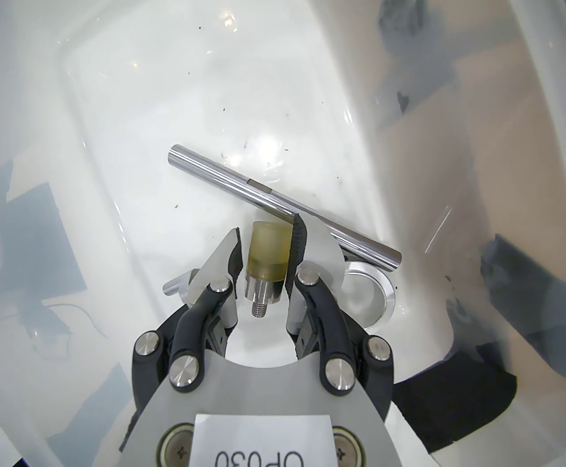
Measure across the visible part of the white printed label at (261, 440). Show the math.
Real size ~ 3.2 cm
Endpoints: (193, 440), (334, 440)
Size in the image = 334 - 193 = 141 px
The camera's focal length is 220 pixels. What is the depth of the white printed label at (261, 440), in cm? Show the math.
Depth = focal length * real size / size in the image = 220 * 3.2 / 141 = 5.0 cm
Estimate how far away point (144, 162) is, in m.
0.149
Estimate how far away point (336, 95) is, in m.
0.126
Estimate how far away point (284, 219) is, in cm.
13.9
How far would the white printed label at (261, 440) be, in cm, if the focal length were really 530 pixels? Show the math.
Depth = focal length * real size / size in the image = 530 * 3.2 / 141 = 12.0 cm
